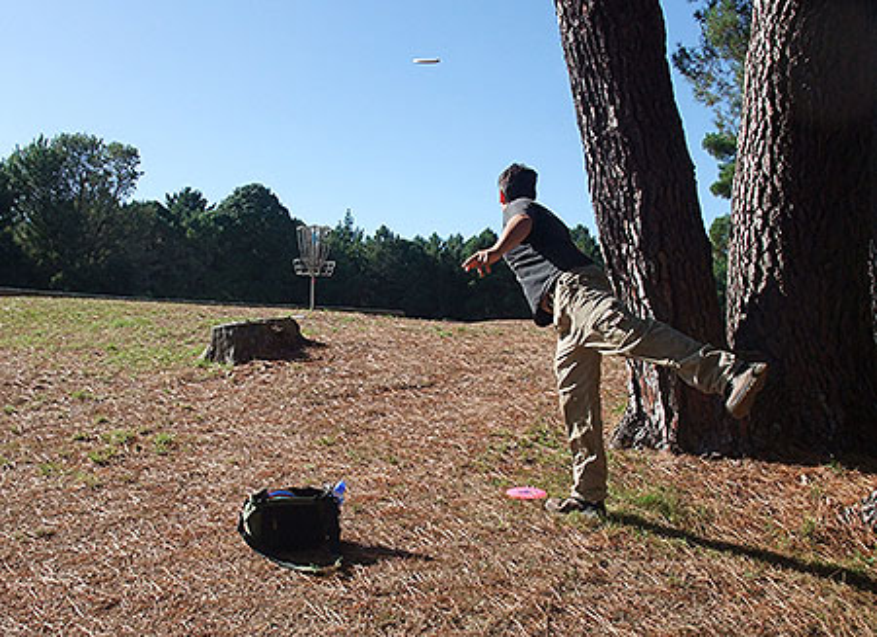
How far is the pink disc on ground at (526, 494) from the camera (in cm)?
322.9
